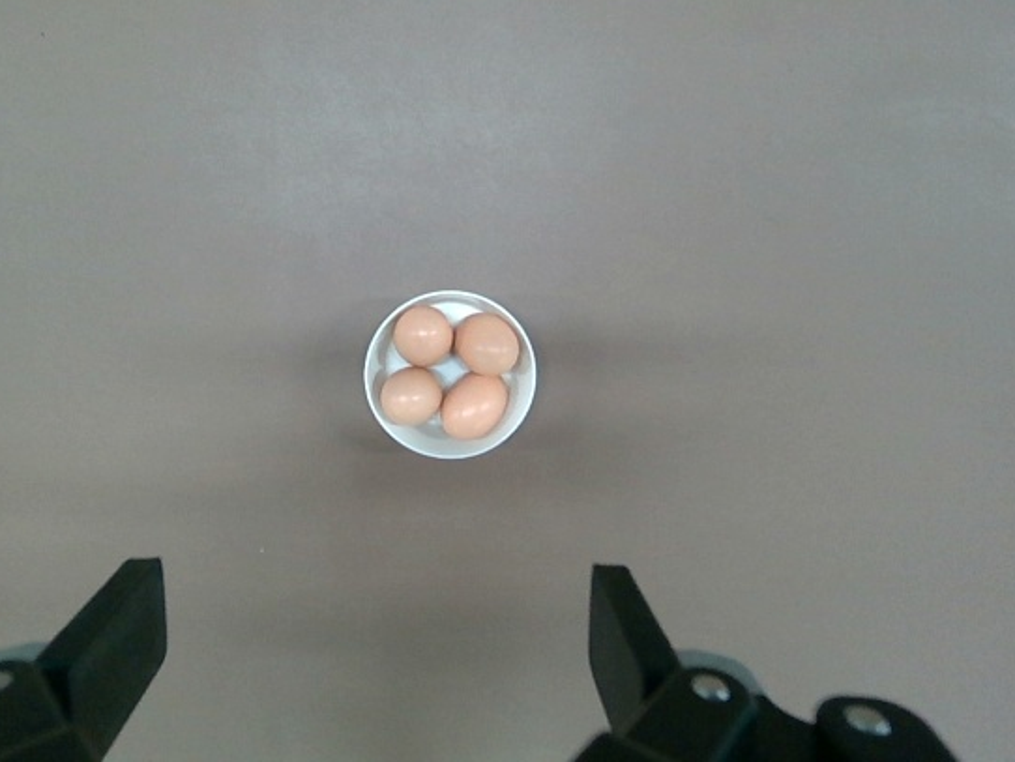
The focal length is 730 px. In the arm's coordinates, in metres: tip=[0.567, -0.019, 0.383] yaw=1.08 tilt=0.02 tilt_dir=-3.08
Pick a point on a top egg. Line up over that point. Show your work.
Top egg: pixel (420, 330)
Where the gripper would land: (415, 353)
Offset right in the image: about 0.003 m
Offset up in the image: about 0.016 m
Image right, in the arm's axes = (cos(yaw), sin(yaw)) = (cos(1.08), sin(1.08)) = (0.471, 0.882)
Image up, in the arm's axes = (-sin(yaw), cos(yaw)) = (-0.882, 0.471)
Move = offset right * image right + offset up * image up = 0.003 * (0.471, 0.882) + 0.016 * (-0.882, 0.471) = (-0.013, 0.010) m
Target = tip + move = (0.567, -0.019) + (-0.013, 0.010) = (0.554, -0.009) m
Distance to move = sqrt((-0.013)^2 + 0.010^2) = 0.016 m
Lined up already (within 0.02 m)? 0.016 < 0.02, so yes
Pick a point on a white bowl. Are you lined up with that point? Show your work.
White bowl: pixel (457, 304)
Where the gripper would land: (415, 353)
Offset right in the image: about 0.030 m
Offset up in the image: about 0.031 m
Image right, in the arm's axes = (cos(yaw), sin(yaw)) = (cos(1.08), sin(1.08)) = (0.471, 0.882)
Image up, in the arm's axes = (-sin(yaw), cos(yaw)) = (-0.882, 0.471)
Move = offset right * image right + offset up * image up = 0.030 * (0.471, 0.882) + 0.031 * (-0.882, 0.471) = (-0.013, 0.041) m
Target = tip + move = (0.567, -0.019) + (-0.013, 0.041) = (0.554, 0.022) m
Distance to move = sqrt((-0.013)^2 + 0.041^2) = 0.043 m
Lined up (within 0.02 m)? 0.043 >= 0.02, so no
